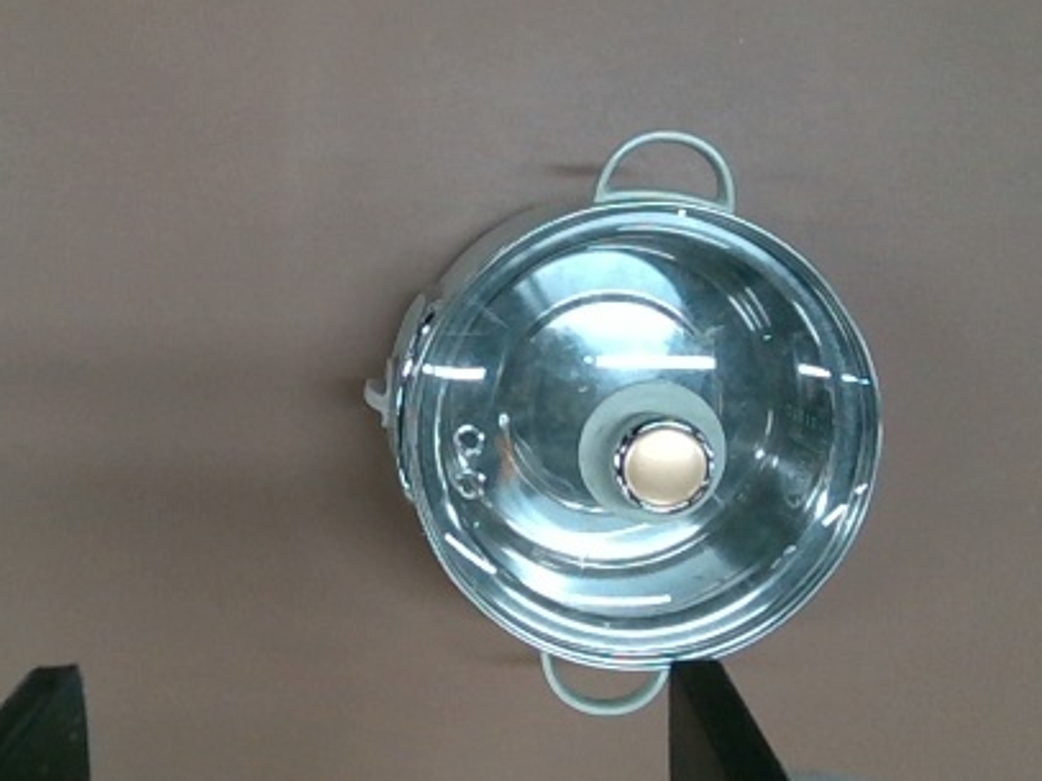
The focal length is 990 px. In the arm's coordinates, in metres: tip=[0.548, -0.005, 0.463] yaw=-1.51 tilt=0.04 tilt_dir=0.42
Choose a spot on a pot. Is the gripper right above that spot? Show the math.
Pot: pixel (641, 459)
Where the gripper would land: (427, 385)
Gap right in the picture ≈ 0.099 m
Gap up in the picture ≈ -0.027 m
Picture right, in the arm's axes = (cos(yaw), sin(yaw)) = (cos(-1.51), sin(-1.51)) = (0.061, -0.998)
Picture up, in the arm's axes = (-sin(yaw), cos(yaw)) = (0.998, 0.061)
Move = gap right · picture right + gap up · picture up = 0.099 · (0.061, -0.998) + (-0.027) · (0.998, 0.061) = (-0.021, -0.100) m
Target = tip + move = (0.548, -0.005) + (-0.021, -0.100) = (0.527, -0.105) m
Distance to move = √((-0.021)² + (-0.100)²) = 0.102 m
Lined up (within 0.02 m)? 0.102 ≥ 0.02, so no
